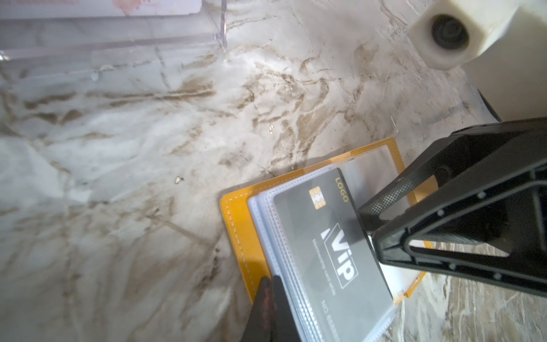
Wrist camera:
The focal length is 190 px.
In the camera image, which side of the Vip card located at 328,236 is the gripper on: left or right?
left

Looking at this image, would you say the sleeves located at 262,207 sits within 1.8cm of the gripper's fingertips in a direct line?
no

